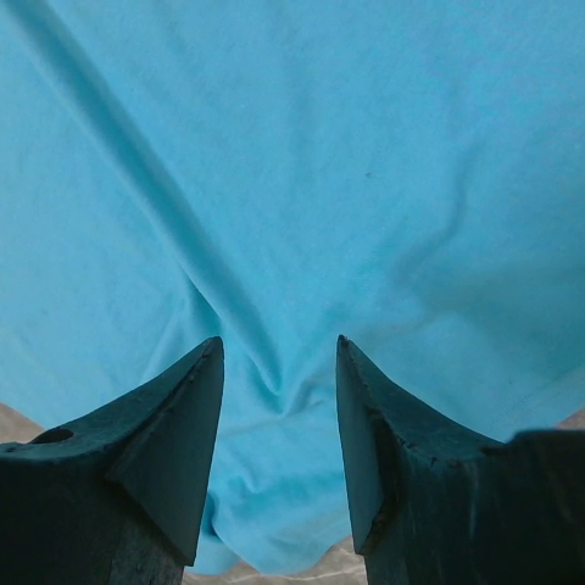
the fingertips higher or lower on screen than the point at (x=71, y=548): higher
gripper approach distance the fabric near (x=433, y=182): 8.1 cm
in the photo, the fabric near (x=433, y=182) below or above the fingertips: above
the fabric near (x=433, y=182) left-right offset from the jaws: right 6.2 cm
